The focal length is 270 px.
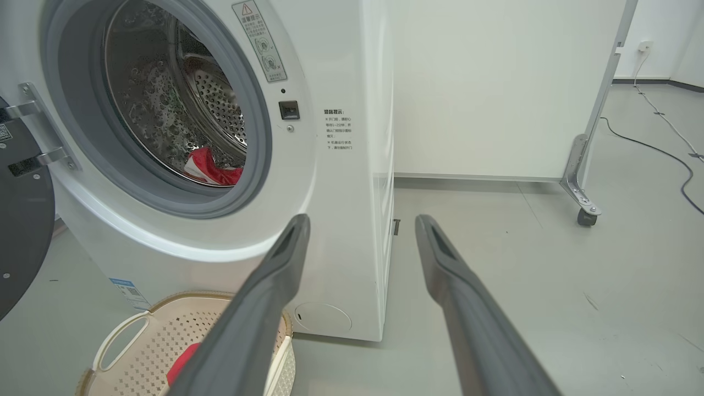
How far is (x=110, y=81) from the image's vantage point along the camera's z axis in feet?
1.158

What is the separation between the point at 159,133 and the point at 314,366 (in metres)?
0.503

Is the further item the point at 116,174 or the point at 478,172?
the point at 478,172

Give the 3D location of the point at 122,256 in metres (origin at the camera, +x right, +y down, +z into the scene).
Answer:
(-0.361, 0.060, 0.429)

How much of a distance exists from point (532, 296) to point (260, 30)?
1.977ft

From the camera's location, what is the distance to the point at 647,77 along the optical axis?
186.3cm

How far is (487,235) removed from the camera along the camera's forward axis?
67.0 centimetres

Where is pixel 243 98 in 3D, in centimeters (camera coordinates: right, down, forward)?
(-10.1, -11.6, 26.0)

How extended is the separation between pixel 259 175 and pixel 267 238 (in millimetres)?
97

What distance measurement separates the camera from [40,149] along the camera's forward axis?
0.330 metres

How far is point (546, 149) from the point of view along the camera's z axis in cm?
70.9

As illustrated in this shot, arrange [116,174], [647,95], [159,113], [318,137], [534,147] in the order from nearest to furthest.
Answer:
[318,137], [116,174], [159,113], [534,147], [647,95]

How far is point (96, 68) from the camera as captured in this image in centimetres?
32.5

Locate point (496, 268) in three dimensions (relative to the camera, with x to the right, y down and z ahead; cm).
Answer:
(31.8, 10.8, 58.2)

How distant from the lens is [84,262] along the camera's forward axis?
2.326ft

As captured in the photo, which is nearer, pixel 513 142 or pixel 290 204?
pixel 290 204

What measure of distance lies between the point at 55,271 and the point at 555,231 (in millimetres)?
1283

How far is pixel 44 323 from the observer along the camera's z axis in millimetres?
547

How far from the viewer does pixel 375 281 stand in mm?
364

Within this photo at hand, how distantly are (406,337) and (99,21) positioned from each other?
0.594m

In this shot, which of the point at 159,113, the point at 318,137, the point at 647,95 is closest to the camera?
the point at 318,137

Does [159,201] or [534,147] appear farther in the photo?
[534,147]

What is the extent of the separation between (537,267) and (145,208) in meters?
0.728
